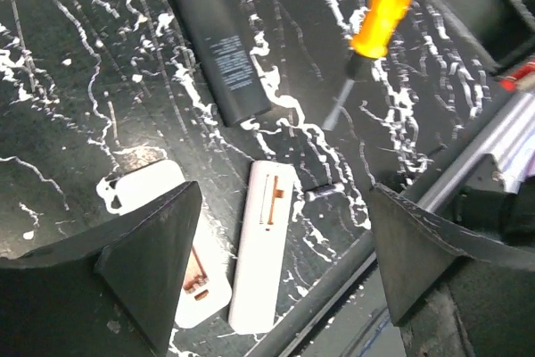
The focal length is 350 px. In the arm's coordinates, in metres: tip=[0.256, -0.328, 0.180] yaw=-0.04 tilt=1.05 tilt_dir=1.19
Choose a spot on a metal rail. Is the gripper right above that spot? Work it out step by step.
Metal rail: at (339, 280)
Going straight down, the gripper lands at: (182, 184)
Gap right in the image ≈ 0.177 m
Gap up in the image ≈ -0.104 m
Image right, in the arm's axes = (cos(yaw), sin(yaw)) = (cos(-0.04), sin(-0.04)) = (0.999, -0.040)
Image up, in the arm's axes = (-sin(yaw), cos(yaw)) = (0.040, 0.999)
Move = gap right × image right + gap up × image up = 0.177 × (0.999, -0.040) + (-0.104) × (0.040, 0.999) = (0.173, -0.111) m
New position = tip + move = (0.256, -0.328) + (0.173, -0.111) = (0.429, -0.439) m
Distance to move = √(0.173² + (-0.111)²) = 0.206 m
Lined up (within 0.02 m)? 0.206 ≥ 0.02, so no
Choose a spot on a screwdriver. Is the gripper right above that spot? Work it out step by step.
Screwdriver: at (379, 12)
Going straight down, the gripper lands at: (182, 184)
Gap right in the image ≈ 0.044 m
Gap up in the image ≈ 0.086 m
Image right, in the arm's axes = (cos(yaw), sin(yaw)) = (cos(-0.04), sin(-0.04)) = (0.999, -0.040)
Image up, in the arm's axes = (-sin(yaw), cos(yaw)) = (0.040, 0.999)
Move = gap right × image right + gap up × image up = 0.044 × (0.999, -0.040) + 0.086 × (0.040, 0.999) = (0.047, 0.084) m
New position = tip + move = (0.256, -0.328) + (0.047, 0.084) = (0.303, -0.244) m
Distance to move = √(0.047² + 0.084²) = 0.096 m
Lined up (within 0.02 m)? 0.096 ≥ 0.02, so no
